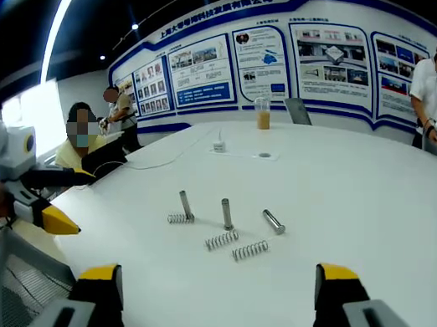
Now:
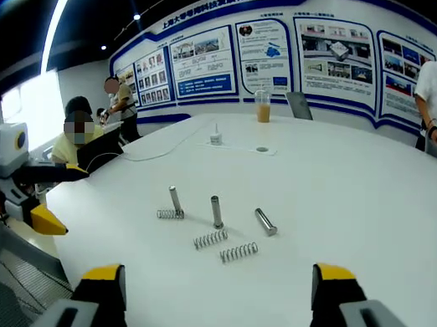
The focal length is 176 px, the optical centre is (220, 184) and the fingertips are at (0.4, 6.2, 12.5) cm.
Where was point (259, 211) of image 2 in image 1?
[267, 211]
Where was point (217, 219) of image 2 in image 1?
[227, 221]
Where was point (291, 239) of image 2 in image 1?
[298, 237]
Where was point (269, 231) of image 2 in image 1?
[277, 230]
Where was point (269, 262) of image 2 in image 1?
[278, 260]
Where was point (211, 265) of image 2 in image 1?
[221, 266]
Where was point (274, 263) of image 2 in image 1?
[283, 260]
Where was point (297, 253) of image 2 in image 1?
[305, 250]
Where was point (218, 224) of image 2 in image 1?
[229, 226]
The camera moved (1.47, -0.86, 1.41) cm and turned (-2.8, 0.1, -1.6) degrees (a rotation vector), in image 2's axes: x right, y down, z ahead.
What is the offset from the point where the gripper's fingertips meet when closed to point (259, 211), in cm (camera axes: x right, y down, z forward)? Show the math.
In image 1: (267, 211)
Lens distortion: small
Corrected for the turn = (267, 211) rotated by (2.8, -0.1, 1.6) degrees = (266, 204)
Shift in x = 266 − 259 = 7 px, too small to triangulate
Depth by eye ≈ 29.3 cm
Right of the camera ≈ 6.8 cm
Down from the camera ≈ 4.5 cm
Offset = (right, down, depth) − fingertips = (6.8, 4.5, 29.3) − (0.4, 6.2, 12.5) = (6.4, -1.7, 16.8) cm
Would the fingertips close on that exact spot? no
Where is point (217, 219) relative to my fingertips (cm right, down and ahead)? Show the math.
In image 1: (227, 221)
Lens distortion: small
Corrected for the turn = (227, 221) rotated by (2.8, -0.1, 1.6) degrees = (226, 212)
Shift in x = 226 − 217 = 9 px, too small to triangulate
Depth by eye ≈ 27.6 cm
Right of the camera = (x − centre x) × depth ÷ focal length = (217 − 220) × 27.6 ÷ 176 = -0.5 cm
Down from the camera = (y − centre y) × depth ÷ focal length = (219 − 184) × 27.6 ÷ 176 = 5.5 cm
Offset = (right, down, depth) − fingertips = (-0.5, 5.5, 27.6) − (0.4, 6.2, 12.5) = (-0.9, -0.7, 15.1) cm
Would the fingertips close on that exact spot? no
